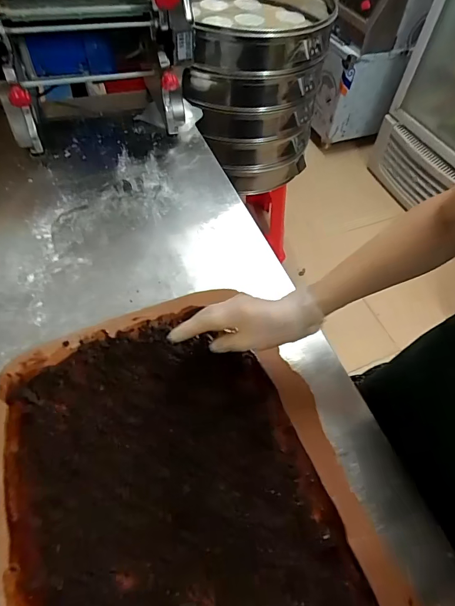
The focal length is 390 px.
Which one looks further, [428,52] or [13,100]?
[428,52]

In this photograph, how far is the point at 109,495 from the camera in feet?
1.555

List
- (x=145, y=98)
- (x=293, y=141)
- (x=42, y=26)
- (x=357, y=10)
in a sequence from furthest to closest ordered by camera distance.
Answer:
(x=357, y=10)
(x=293, y=141)
(x=145, y=98)
(x=42, y=26)

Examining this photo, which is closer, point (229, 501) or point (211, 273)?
point (229, 501)

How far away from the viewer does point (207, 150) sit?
0.834 metres

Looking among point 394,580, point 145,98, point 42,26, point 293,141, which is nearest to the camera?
point 394,580

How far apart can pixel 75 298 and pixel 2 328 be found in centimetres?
10.2

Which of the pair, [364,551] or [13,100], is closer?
[364,551]

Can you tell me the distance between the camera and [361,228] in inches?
69.26

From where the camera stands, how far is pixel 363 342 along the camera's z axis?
1.459 m

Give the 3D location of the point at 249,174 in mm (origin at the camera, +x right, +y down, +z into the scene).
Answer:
(70, -406, 1147)

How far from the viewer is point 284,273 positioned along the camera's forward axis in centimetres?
64.2

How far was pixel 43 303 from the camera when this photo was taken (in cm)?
61.2

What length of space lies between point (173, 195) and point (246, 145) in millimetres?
421

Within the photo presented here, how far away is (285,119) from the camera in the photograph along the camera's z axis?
39.46 inches

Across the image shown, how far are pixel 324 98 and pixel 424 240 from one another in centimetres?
161.0

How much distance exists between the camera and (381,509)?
0.485 meters

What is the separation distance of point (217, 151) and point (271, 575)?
3.113ft

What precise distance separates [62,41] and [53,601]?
2.775 ft

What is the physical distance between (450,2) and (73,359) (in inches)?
73.93

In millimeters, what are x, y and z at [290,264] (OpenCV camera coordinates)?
(274, -181, 1628)

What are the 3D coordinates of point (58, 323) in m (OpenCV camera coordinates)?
(-0.245, 0.022, 0.596)

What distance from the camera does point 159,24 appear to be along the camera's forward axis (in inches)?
24.63
